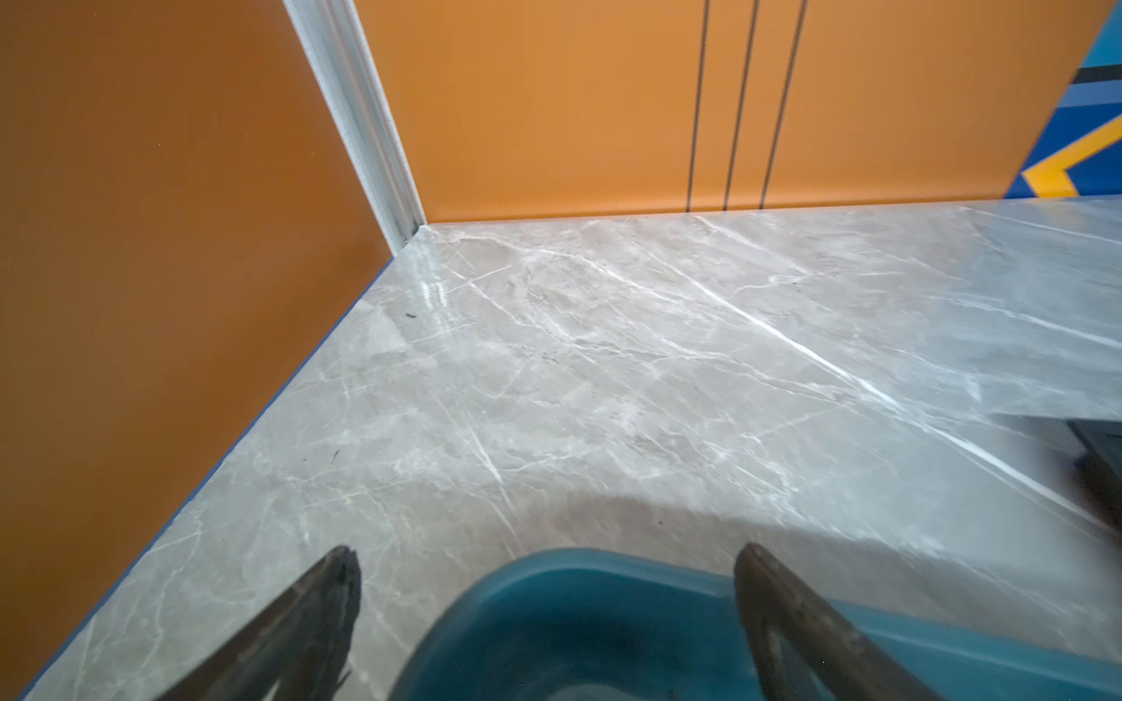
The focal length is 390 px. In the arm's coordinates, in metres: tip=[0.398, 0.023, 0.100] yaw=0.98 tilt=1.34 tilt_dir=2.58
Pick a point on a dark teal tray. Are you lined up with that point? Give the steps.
Dark teal tray: pixel (578, 624)
Spot straight below the gripper: (566, 653)
Error right in the picture ≈ 0.005 m
Error up in the picture ≈ 0.005 m
Picture right, in the arm's axes = (cos(yaw), sin(yaw)) = (cos(0.98), sin(0.98)) = (0.557, 0.830)
Picture up, in the arm's axes = (-sin(yaw), cos(yaw)) = (-0.830, 0.557)
Move = error right · picture right + error up · picture up = 0.005 · (0.557, 0.830) + 0.005 · (-0.830, 0.557) = (-0.001, 0.007) m
Target = tip + move = (0.398, 0.023) + (-0.001, 0.007) = (0.397, 0.030) m
Distance to move = √((-0.001)² + 0.007²) = 0.007 m
Lined up (within 0.02 m)? 0.007 < 0.02, so yes
